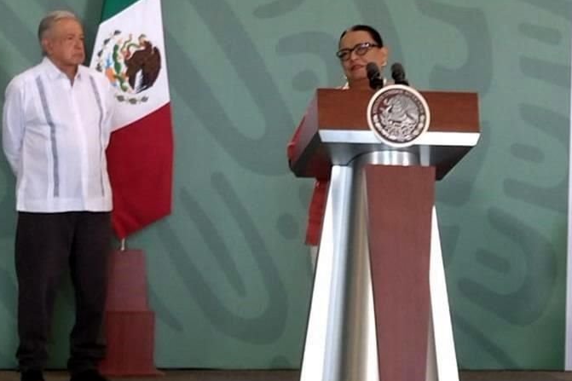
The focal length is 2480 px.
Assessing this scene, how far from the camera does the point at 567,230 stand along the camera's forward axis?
1229 cm

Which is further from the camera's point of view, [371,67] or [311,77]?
[311,77]

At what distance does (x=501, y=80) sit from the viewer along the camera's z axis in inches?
478

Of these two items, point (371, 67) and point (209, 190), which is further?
point (209, 190)

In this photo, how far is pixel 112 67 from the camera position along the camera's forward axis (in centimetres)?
1107

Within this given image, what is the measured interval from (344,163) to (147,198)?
466 centimetres

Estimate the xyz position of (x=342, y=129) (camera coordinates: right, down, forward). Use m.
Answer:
(0.14, -0.15, 6.21)

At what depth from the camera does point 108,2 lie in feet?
36.2

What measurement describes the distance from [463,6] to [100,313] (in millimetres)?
2824

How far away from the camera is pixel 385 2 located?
11909 millimetres

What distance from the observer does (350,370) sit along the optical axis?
6.31 meters

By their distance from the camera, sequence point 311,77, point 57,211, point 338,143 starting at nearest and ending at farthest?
1. point 338,143
2. point 57,211
3. point 311,77

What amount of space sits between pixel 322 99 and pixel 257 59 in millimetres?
5466

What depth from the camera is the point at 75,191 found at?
32.9ft

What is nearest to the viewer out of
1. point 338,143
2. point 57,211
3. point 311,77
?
point 338,143

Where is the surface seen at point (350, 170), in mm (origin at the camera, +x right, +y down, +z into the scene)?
(171, -52, 6535)

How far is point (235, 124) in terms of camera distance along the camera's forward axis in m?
11.6

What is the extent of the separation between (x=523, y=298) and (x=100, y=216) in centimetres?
279

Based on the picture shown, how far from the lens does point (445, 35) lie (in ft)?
39.4

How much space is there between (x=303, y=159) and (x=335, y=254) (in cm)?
44

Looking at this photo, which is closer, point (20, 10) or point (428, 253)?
point (428, 253)

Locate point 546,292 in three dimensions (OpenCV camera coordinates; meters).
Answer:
(1.29, 0.51, 12.24)

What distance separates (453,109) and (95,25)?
17.3 feet
